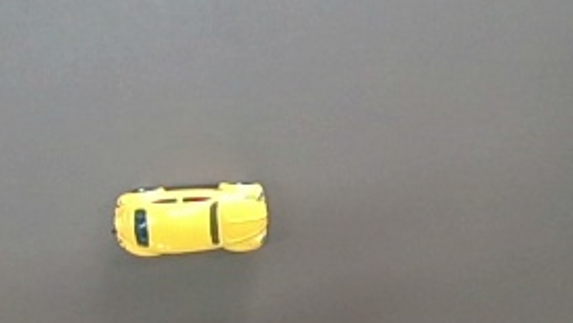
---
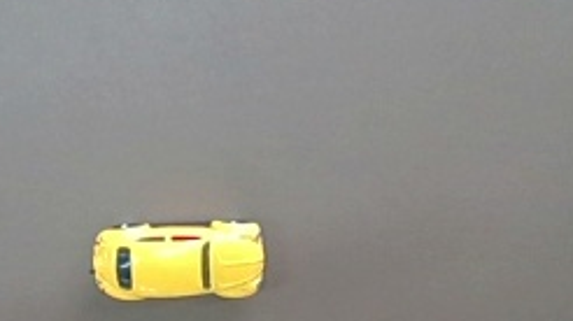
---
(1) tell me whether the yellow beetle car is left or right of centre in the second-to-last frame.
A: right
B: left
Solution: B
